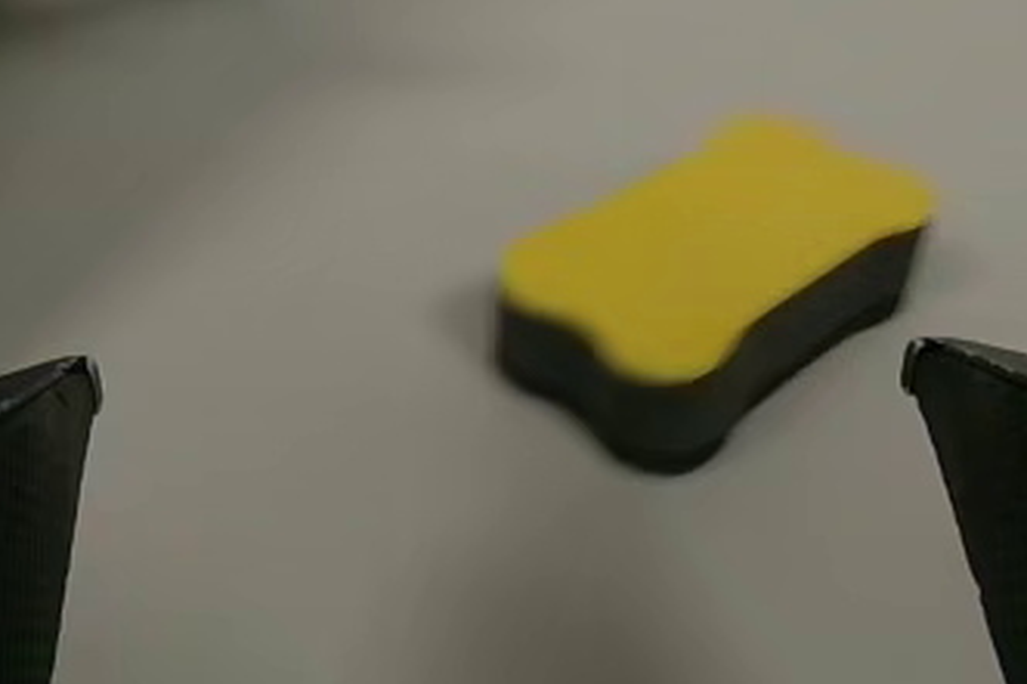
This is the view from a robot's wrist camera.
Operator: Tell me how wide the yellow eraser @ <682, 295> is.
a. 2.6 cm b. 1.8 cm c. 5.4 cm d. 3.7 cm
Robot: d
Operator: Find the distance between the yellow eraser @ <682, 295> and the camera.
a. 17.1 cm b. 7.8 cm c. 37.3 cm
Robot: a
